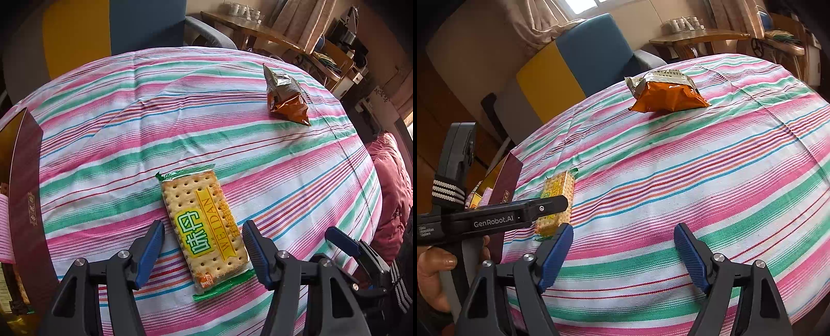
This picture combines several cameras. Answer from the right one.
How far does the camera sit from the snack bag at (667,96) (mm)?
about 188 millimetres
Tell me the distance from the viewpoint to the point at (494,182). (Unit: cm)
about 37.8 centimetres
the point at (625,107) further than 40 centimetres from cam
no
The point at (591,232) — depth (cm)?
about 15.1 centimetres
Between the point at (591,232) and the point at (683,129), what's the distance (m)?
about 0.159 metres
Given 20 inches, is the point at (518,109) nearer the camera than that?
no
